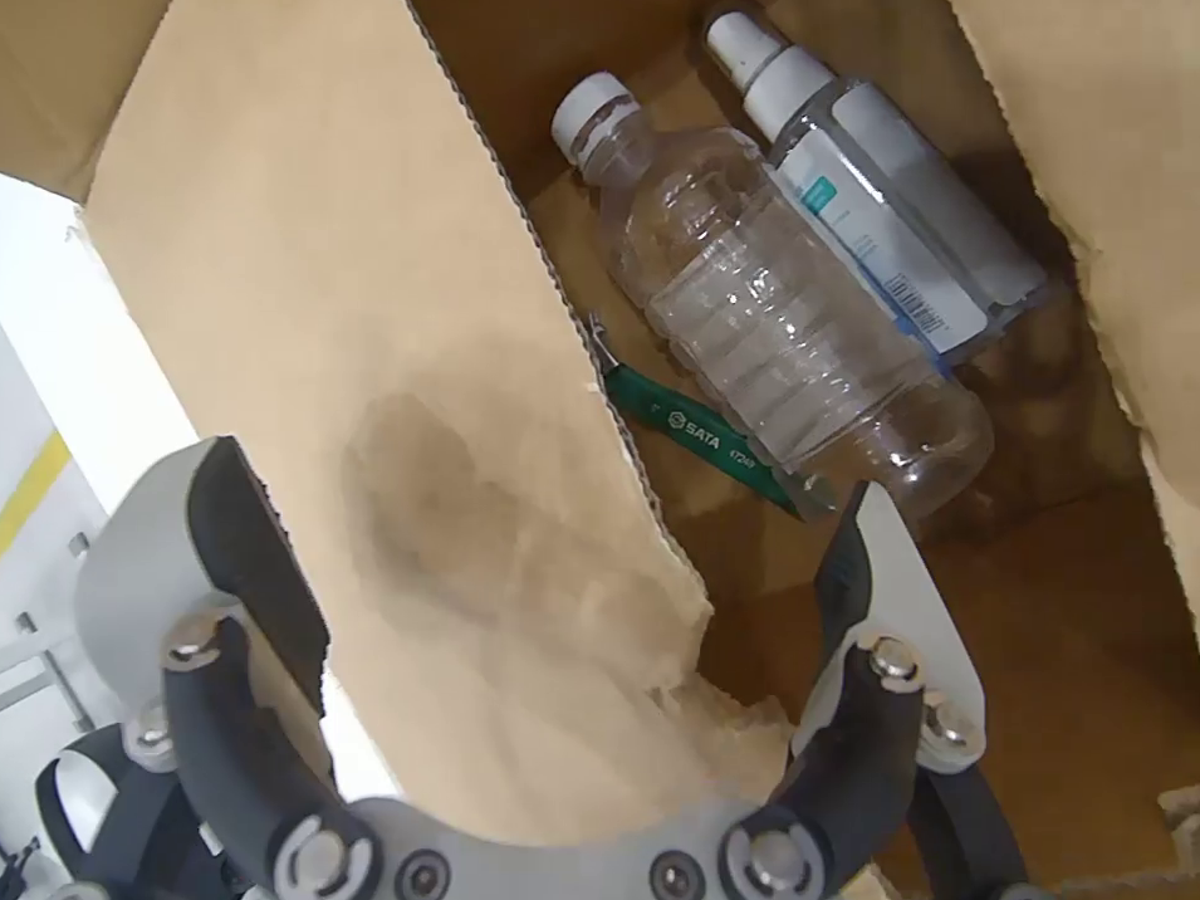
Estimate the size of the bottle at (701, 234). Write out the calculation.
Actual span ≈ 18.7 cm
Endpoints: (573, 88), (939, 506)
Span in the image = √((939 − 573)² + (506 − 88)²) = 556 px
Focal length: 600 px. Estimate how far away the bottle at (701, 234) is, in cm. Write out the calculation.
Distance = focal length × actual span ÷ span in the image = 600 × 18.7 ÷ 556 = 20.2 cm
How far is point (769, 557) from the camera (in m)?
0.262
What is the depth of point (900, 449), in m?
0.179
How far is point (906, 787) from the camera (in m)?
0.070
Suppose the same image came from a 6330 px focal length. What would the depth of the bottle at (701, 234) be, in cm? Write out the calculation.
Distance = focal length × actual span ÷ span in the image = 6330 × 18.7 ÷ 556 = 212.9 cm
